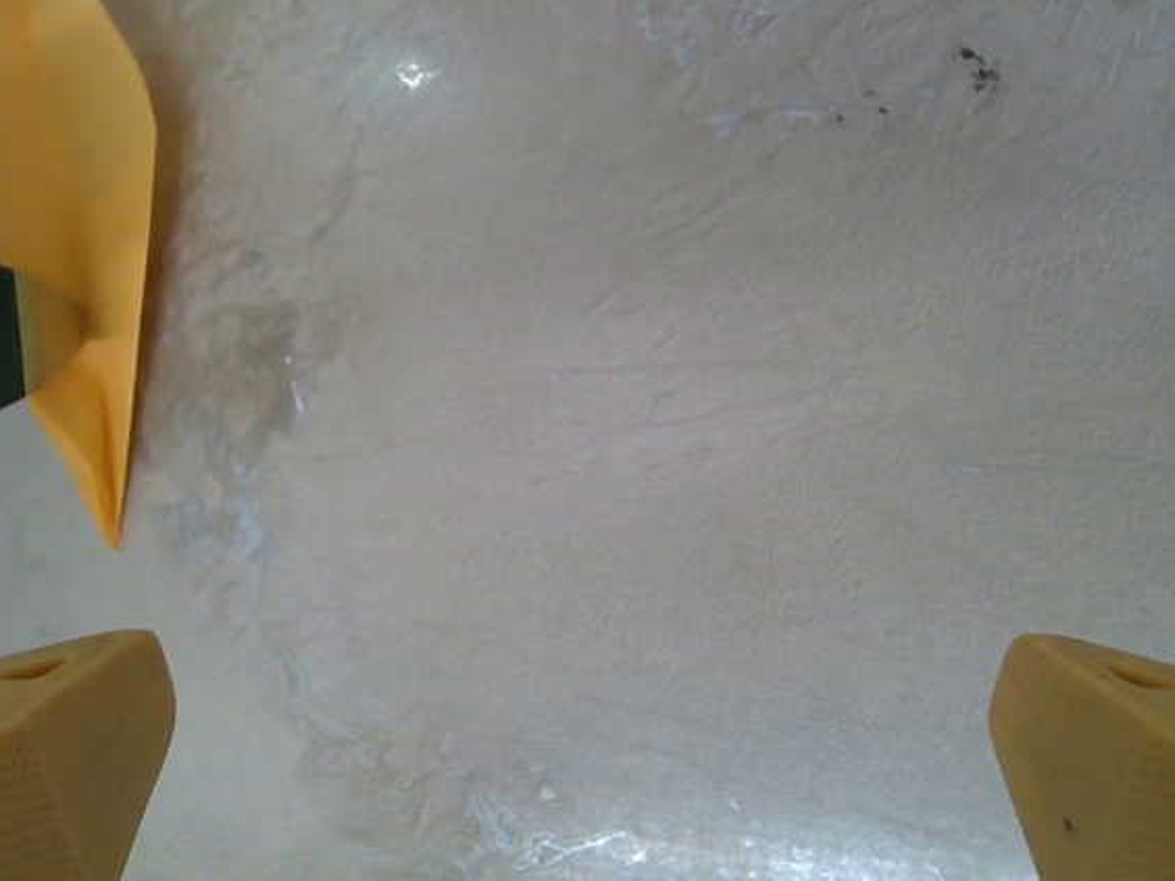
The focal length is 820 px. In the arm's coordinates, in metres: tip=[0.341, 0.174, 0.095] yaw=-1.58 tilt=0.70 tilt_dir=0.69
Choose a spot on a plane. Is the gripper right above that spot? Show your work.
Plane: pixel (59, 215)
Where the gripper would land: (775, 559)
Gap right in the picture ≈ -0.236 m
Gap up in the picture ≈ 0.096 m
Picture right, in the arm's axes = (cos(yaw), sin(yaw)) = (cos(-1.58), sin(-1.58)) = (-0.009, -1.000)
Picture up, in the arm's axes = (-sin(yaw), cos(yaw)) = (1.000, -0.009)
Move = gap right · picture right + gap up · picture up = -0.236 · (-0.009, -1.000) + 0.096 · (1.000, -0.009) = (0.098, 0.235) m
Target = tip + move = (0.341, 0.174) + (0.098, 0.235) = (0.439, 0.409) m
Distance to move = √(0.098² + 0.235²) = 0.255 m
Lined up (within 0.02 m)? 0.255 ≥ 0.02, so no
